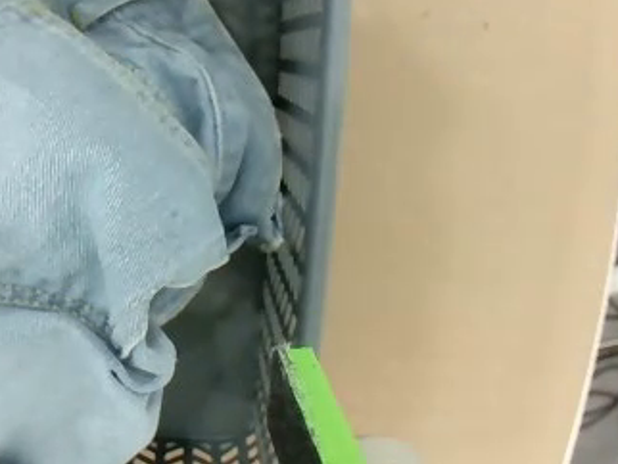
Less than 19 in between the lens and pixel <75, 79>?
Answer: Yep
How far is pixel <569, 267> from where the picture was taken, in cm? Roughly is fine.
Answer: About 38 cm from the camera.
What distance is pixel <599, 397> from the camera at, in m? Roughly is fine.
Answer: That's 1.51 m.
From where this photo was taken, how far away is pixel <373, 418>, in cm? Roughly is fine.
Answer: 39 cm, roughly.
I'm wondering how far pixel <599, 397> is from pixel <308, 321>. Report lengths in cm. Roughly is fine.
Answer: Approximately 149 cm.
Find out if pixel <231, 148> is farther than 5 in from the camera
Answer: Yep
